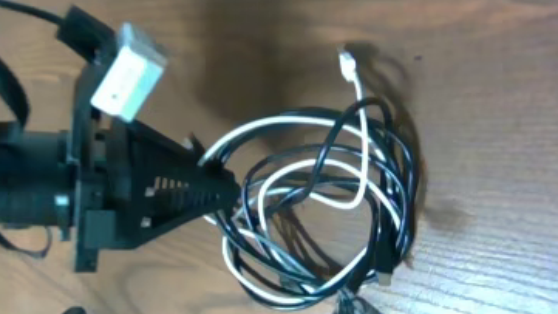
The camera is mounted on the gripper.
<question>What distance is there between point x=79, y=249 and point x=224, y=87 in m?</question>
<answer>0.195</answer>
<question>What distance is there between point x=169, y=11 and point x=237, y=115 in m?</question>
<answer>0.131</answer>
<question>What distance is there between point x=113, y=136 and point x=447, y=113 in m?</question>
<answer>0.189</answer>
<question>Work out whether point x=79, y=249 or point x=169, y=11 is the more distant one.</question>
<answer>point x=169, y=11</answer>
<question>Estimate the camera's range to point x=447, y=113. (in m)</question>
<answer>0.302</answer>
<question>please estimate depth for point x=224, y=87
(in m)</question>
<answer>0.407</answer>
